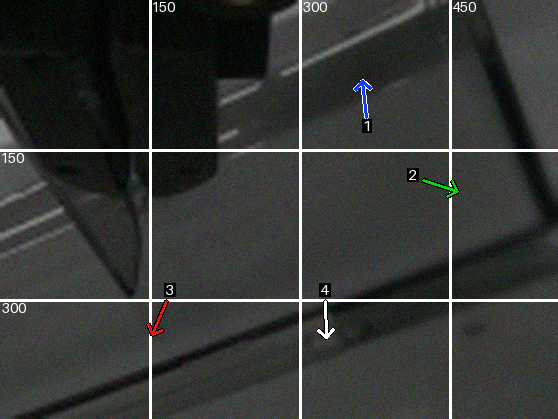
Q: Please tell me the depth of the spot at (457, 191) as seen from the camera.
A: 150 mm
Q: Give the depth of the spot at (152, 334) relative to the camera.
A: 169 mm
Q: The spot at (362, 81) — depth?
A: 149 mm
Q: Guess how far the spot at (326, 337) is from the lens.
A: 118 mm
